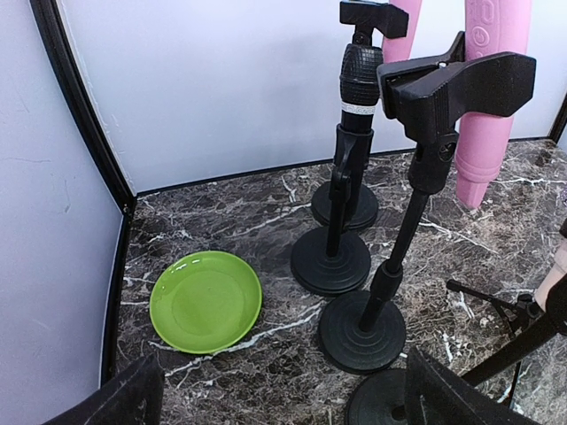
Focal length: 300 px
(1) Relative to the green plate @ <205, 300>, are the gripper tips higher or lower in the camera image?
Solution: lower
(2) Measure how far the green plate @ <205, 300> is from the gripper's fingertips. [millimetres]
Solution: 311 millimetres
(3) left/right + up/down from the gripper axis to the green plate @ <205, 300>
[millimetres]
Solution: left 96 millimetres and down 173 millimetres
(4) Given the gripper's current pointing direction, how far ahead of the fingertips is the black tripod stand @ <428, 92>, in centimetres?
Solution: 5.3 centimetres
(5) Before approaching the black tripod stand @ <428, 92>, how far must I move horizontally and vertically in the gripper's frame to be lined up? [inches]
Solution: right 2.3 inches and up 3.5 inches
